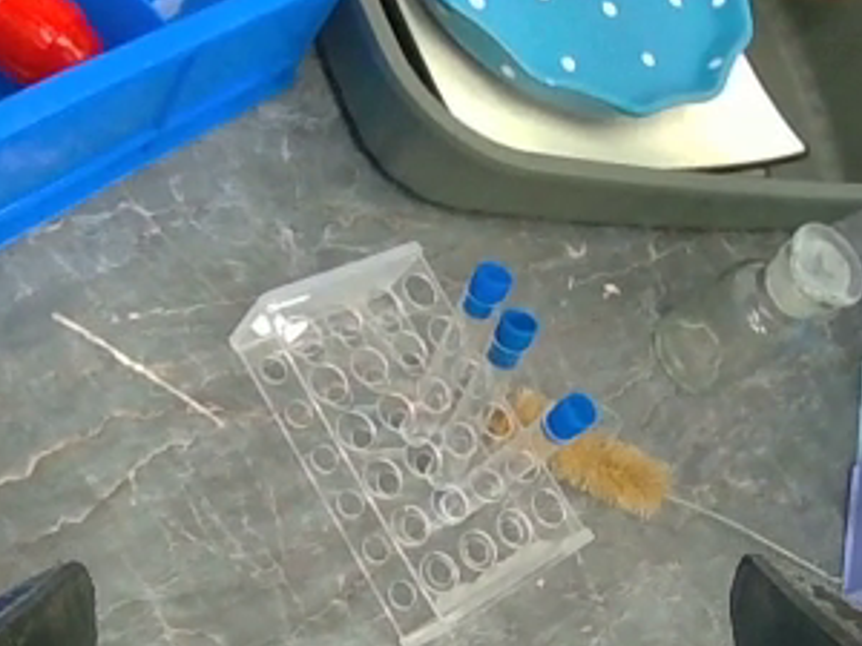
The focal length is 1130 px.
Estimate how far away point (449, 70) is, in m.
0.473
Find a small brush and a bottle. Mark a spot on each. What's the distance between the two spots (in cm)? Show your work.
Small brush: at (596, 466), depth: about 45.5 cm
Bottle: at (814, 279), depth: about 45.4 cm
Offset in the image plane: about 11.6 cm
Depth offset = 45.5 - 45.4 = 0.1 cm
Distance = sqrt(offset in the image plane^2 + depth offset^2) = sqrt(11.6^2 + 0.1^2) = 11.6 cm
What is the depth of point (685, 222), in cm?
54.8
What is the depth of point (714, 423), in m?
0.523
